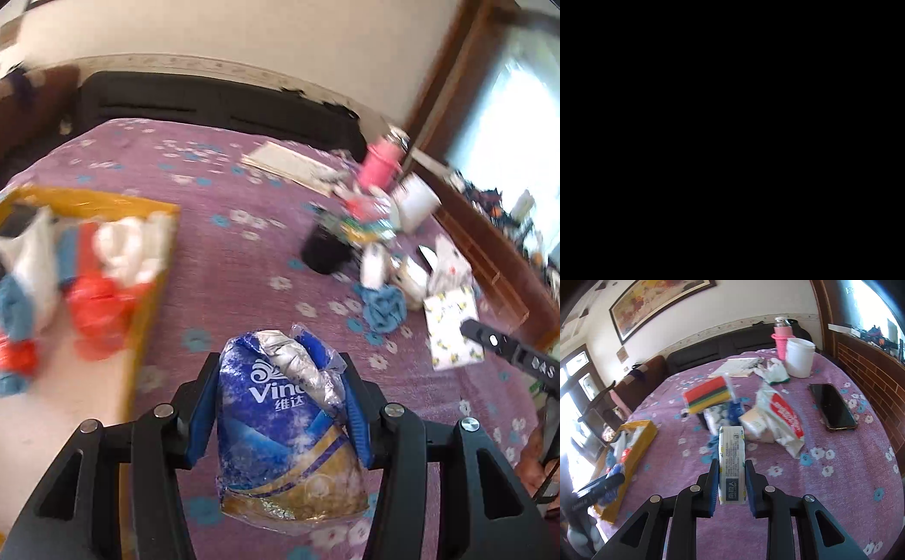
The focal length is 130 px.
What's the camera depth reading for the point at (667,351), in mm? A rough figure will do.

About 1593 millimetres

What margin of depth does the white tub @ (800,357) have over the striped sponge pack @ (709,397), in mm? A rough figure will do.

About 59 millimetres

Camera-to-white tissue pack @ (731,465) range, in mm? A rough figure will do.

About 106 millimetres

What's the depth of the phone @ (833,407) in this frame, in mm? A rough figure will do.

About 217 millimetres

